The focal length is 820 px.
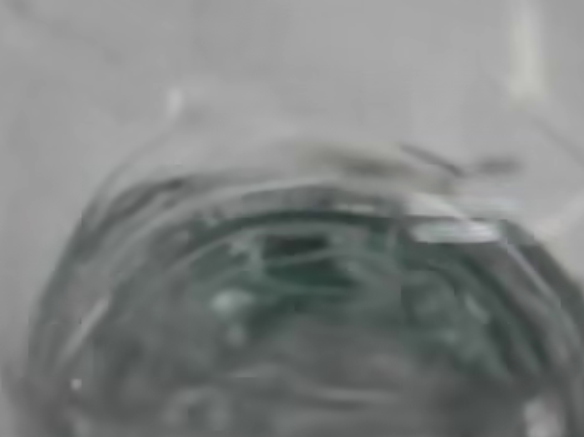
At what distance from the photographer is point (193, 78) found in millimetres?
313

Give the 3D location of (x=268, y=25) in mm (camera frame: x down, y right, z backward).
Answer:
(-82, -10, -346)

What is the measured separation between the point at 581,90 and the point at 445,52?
2.24 inches

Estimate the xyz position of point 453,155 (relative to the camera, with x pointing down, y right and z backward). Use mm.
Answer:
(-22, 57, -290)

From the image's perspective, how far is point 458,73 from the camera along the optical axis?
1.090ft

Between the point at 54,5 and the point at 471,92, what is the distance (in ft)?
0.568

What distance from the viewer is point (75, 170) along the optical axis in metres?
0.264

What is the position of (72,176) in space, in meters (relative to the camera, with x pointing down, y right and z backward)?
(-0.013, -0.070, -0.261)

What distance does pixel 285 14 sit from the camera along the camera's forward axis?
1.158 ft

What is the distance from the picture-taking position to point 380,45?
343 mm

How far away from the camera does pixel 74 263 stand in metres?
0.230

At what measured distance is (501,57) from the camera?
34.4cm

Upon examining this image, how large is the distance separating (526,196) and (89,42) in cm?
17.6

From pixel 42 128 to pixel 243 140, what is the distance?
6.8cm

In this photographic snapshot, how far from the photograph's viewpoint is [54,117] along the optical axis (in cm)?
28.3

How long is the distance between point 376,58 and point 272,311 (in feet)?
0.577

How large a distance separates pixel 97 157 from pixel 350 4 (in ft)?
0.494

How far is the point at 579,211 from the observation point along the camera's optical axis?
10.50 inches
